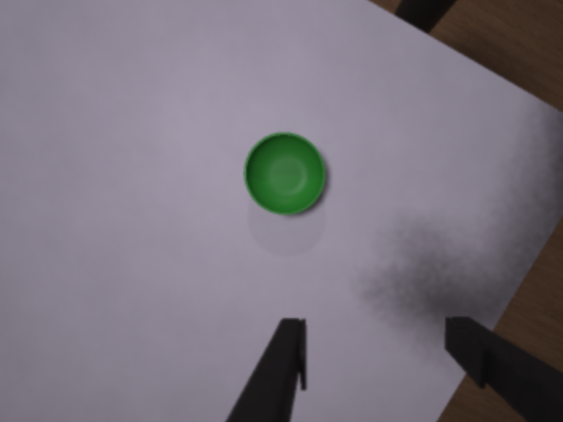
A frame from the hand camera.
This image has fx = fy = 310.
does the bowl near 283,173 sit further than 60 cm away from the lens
no
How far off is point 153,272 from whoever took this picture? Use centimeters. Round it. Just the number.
43
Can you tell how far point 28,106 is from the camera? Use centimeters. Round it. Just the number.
42
